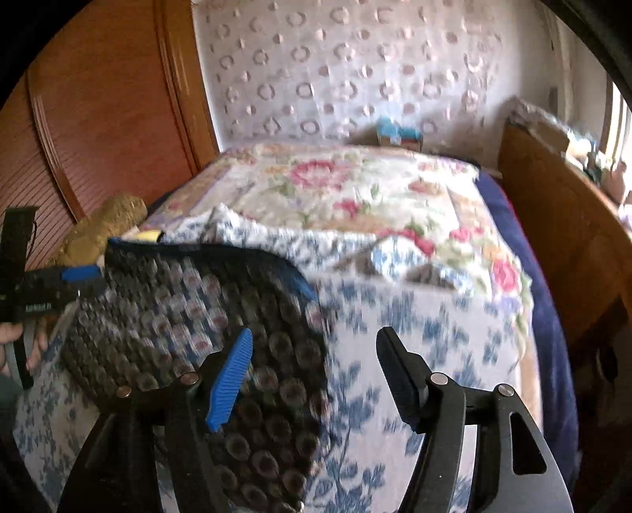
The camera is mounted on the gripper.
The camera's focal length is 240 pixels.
Prompt: For this image, determine the depth of the point at (140, 107). I need it in inches.
Response: 25.9 inches from the camera.

Prompt: i need the depth for the point at (202, 218)
I need it in inches.
Response: The point at (202, 218) sits about 27.5 inches away.

Prompt: how far is it the point at (140, 107) to the point at (210, 236)
I need it in inches.
Response: It's about 28.6 inches.

